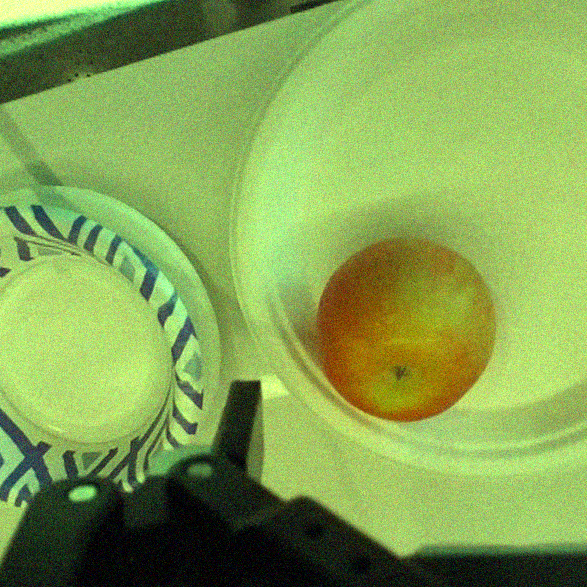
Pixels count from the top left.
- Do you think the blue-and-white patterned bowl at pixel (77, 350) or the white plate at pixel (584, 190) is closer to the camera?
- The white plate
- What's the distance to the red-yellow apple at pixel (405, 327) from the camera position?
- Approximately 25.0 cm
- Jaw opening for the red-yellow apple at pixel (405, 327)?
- Approximately 7.3 cm
